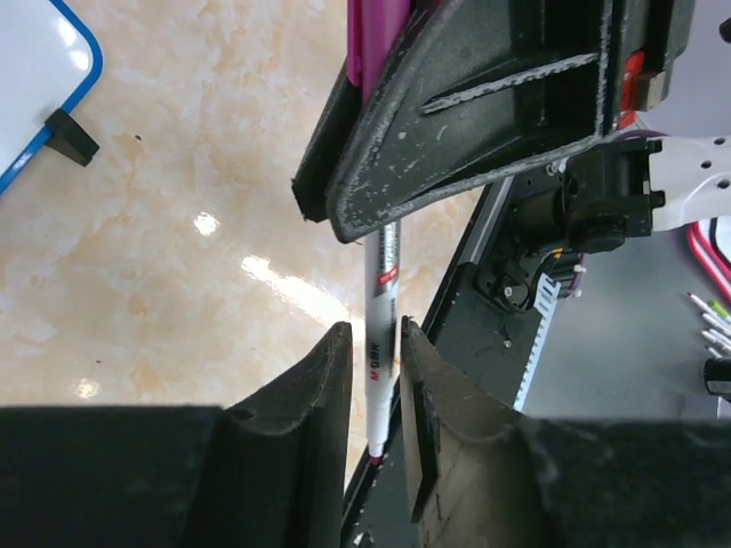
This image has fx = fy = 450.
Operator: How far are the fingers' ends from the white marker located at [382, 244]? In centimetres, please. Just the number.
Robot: 3.5
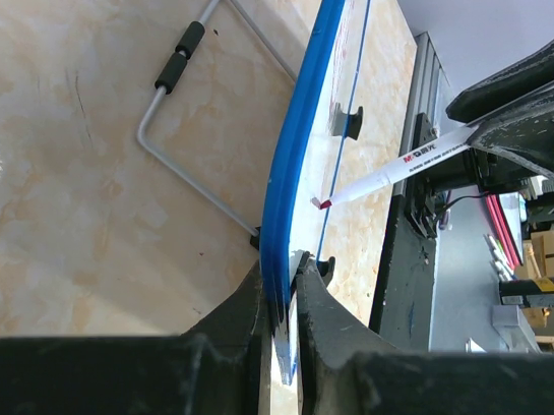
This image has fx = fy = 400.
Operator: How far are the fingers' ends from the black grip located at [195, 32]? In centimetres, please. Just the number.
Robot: 18.2
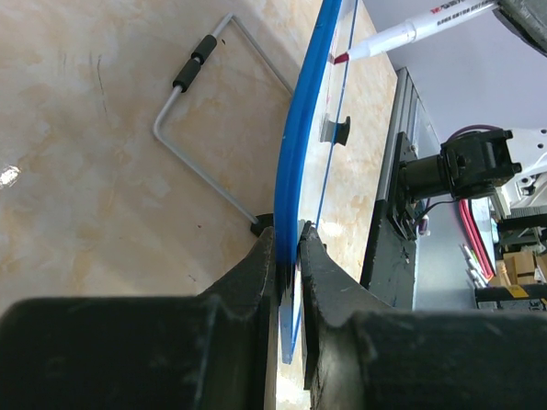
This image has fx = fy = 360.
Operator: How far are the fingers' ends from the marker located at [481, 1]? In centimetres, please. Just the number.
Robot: 12.8
